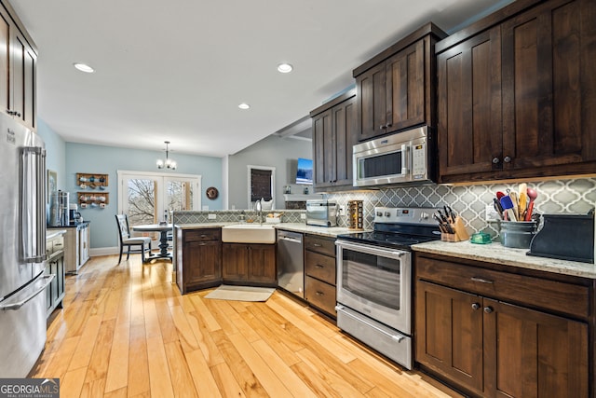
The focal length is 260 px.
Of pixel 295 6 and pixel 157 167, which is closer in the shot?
pixel 295 6

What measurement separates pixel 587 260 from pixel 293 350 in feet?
6.23

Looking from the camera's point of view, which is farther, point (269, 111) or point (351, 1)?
point (269, 111)

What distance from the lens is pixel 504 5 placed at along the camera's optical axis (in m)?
1.85

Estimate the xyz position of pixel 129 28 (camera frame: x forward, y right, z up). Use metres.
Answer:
(2.01, -1.31, 1.33)

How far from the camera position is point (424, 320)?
5.67 feet

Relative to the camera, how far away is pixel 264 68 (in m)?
2.65

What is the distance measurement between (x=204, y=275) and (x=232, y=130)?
2.68 meters

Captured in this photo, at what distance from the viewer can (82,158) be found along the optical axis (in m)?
5.82

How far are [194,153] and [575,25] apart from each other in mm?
7040

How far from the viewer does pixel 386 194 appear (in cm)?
274

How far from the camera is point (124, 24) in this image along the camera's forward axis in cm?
197

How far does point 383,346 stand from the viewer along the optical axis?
1.95m

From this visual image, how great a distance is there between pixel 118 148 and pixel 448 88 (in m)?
6.94

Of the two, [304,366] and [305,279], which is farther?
[305,279]

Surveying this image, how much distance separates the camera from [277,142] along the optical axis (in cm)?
729

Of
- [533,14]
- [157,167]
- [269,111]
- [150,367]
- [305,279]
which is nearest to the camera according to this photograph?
[533,14]

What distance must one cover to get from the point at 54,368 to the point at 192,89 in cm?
287

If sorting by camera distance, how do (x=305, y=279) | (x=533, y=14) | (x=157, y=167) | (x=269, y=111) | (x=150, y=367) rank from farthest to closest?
(x=157, y=167), (x=269, y=111), (x=305, y=279), (x=150, y=367), (x=533, y=14)

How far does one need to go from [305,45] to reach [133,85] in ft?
6.86

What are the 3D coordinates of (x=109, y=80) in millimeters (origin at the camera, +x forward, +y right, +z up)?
(2854, -2092, 1312)

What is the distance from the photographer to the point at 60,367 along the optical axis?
1.86 meters

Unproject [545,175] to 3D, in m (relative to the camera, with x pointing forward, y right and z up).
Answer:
(1.49, 1.43, 0.14)
